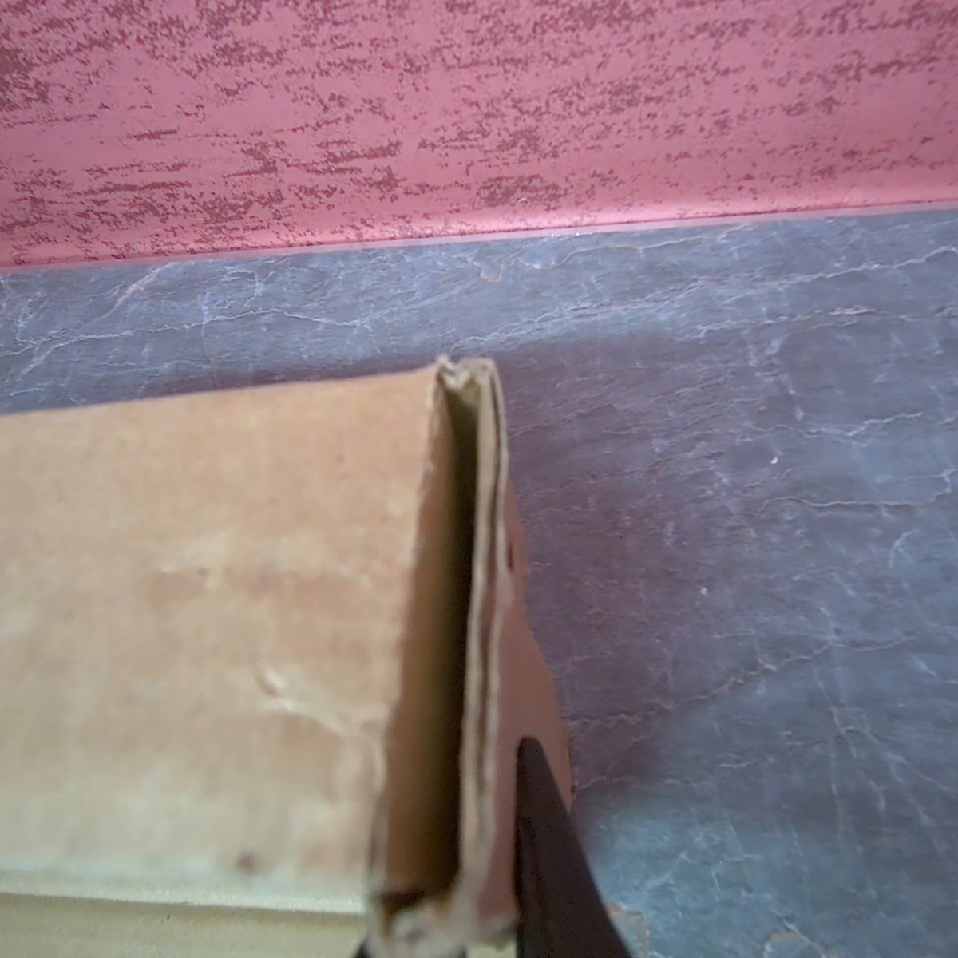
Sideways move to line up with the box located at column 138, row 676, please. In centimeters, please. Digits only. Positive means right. -5
